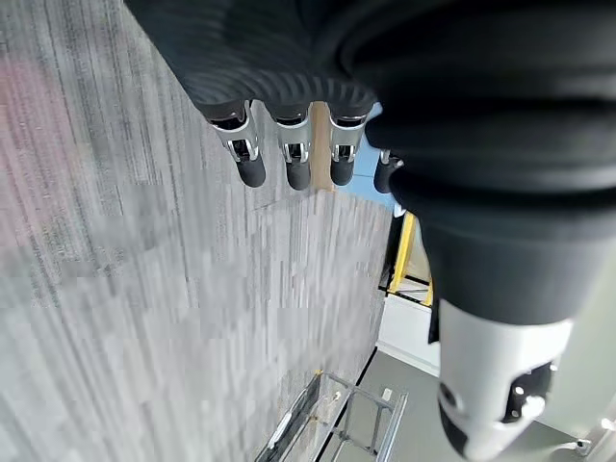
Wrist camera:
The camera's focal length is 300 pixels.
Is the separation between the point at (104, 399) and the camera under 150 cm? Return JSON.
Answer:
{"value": true}
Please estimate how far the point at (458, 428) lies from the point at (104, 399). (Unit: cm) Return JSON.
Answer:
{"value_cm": 95.7}
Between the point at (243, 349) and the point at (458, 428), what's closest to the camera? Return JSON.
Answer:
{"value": "point at (458, 428)"}
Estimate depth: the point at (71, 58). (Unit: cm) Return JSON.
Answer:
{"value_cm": 50.2}
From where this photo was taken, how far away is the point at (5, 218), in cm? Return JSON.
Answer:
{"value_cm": 50.2}
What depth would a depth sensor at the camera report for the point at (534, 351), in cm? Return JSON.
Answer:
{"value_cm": 6.0}
